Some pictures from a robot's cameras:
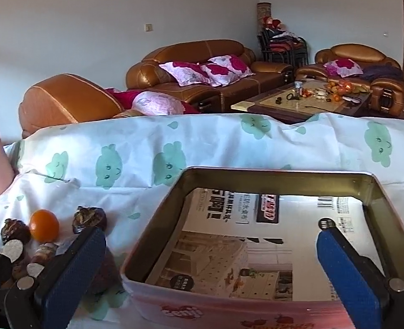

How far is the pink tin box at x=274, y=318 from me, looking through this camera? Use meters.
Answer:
0.12 metres.
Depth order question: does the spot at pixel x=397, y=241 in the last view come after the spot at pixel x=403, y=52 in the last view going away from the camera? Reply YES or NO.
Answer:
NO.
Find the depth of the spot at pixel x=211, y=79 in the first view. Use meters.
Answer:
2.50 metres.
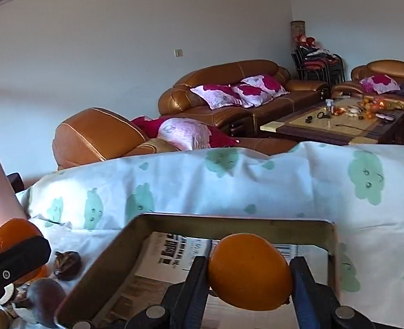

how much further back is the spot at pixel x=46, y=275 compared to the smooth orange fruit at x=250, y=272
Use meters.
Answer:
0.17 metres.
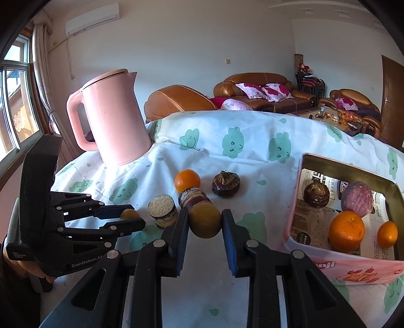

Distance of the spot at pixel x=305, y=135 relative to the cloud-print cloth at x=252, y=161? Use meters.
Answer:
0.12 metres.
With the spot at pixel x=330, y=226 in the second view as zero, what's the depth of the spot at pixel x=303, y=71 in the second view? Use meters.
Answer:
3.48 metres.
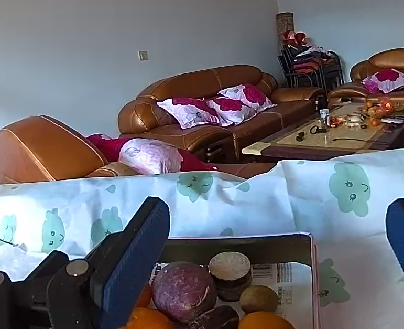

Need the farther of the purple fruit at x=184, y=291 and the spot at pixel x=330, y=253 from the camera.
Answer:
The spot at pixel x=330, y=253.
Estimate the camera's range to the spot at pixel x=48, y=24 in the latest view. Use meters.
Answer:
2.22 metres.
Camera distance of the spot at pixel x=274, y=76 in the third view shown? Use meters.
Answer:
2.56 metres.
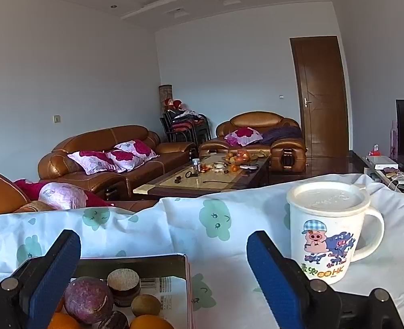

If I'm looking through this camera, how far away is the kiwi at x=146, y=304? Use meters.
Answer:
0.20 metres.
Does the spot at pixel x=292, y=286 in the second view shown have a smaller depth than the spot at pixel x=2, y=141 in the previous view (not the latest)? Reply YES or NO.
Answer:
YES.
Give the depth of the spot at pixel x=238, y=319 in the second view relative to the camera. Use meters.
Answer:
0.17 metres.
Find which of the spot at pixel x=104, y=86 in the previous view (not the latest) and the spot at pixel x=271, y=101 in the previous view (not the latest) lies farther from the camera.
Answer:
The spot at pixel x=271, y=101 in the previous view (not the latest).
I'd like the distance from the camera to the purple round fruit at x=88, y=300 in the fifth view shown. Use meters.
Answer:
0.18 metres.
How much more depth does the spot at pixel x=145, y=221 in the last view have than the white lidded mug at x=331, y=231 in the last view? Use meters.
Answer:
0.12 metres.
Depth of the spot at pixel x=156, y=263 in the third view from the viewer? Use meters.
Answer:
0.06 metres.
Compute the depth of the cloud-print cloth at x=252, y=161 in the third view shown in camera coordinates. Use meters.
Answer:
0.26 metres.
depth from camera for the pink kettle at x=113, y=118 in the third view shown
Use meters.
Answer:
0.28 metres.
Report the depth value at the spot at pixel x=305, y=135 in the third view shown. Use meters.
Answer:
0.23 metres.
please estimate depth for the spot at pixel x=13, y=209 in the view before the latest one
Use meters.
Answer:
0.43 metres.
